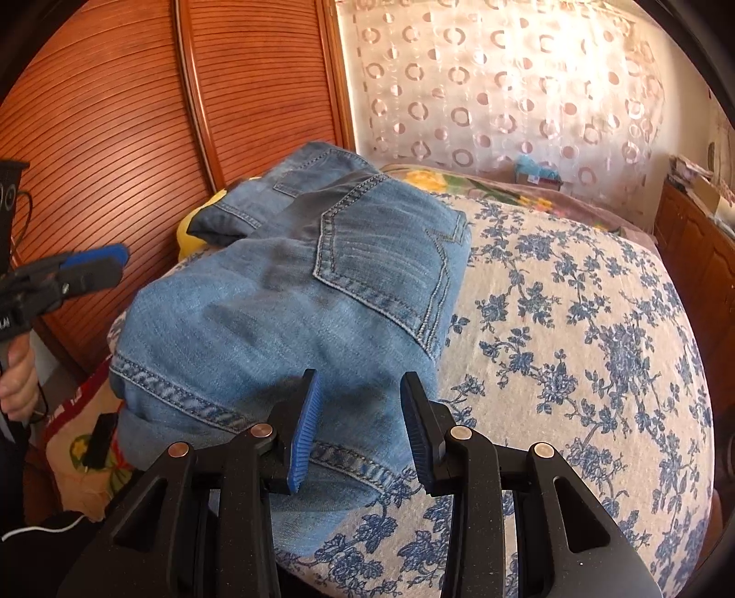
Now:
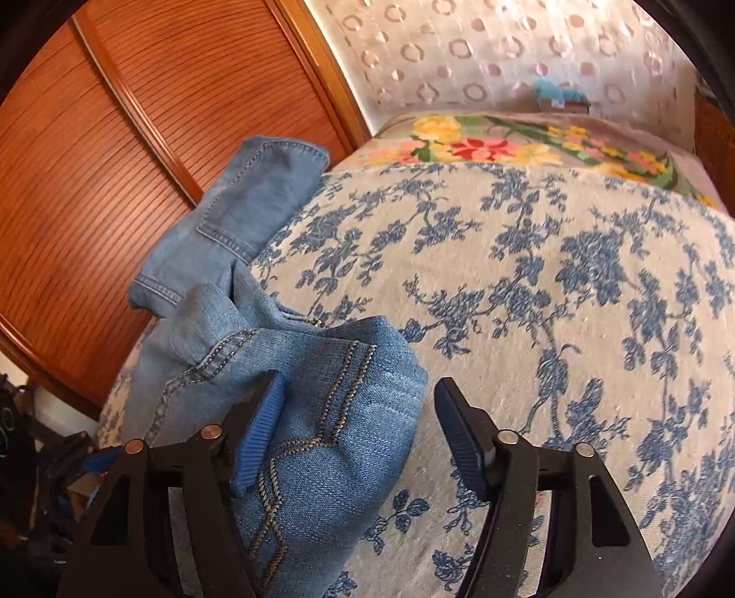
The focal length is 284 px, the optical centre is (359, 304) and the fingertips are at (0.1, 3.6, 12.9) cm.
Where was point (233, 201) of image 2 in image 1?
[308, 178]
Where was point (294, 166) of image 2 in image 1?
[355, 170]
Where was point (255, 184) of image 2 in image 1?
[326, 172]
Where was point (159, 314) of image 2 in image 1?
[228, 236]
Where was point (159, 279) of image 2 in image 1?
[241, 208]
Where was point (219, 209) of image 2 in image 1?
[293, 180]
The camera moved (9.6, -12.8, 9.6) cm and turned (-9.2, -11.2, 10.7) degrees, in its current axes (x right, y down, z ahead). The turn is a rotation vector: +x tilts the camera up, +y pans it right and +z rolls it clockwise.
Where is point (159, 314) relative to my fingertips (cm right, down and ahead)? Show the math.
Same point in image 1: (228, 236)
Lens distortion: too large to triangulate
Estimated depth ≈ 23.7 cm
Right of the camera ≈ -20.5 cm
Down from the camera ≈ 1.0 cm
From the fingertips = (right, down, depth) - fingertips = (-20.5, 1.0, 23.7) - (0.1, 3.6, 12.9) = (-20.6, -2.6, 10.8) cm
Would closing now pinch that exact spot? no
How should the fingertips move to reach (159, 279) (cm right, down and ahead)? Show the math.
Same point in image 1: (241, 208)
Lens distortion: too large to triangulate
Estimated depth ≈ 24.2 cm
Right of the camera ≈ -21.0 cm
Down from the camera ≈ -2.6 cm
From the fingertips = (right, down, depth) - fingertips = (-21.0, -2.6, 24.2) - (0.1, 3.6, 12.9) = (-21.1, -6.2, 11.3) cm
Would closing now pinch that exact spot? no
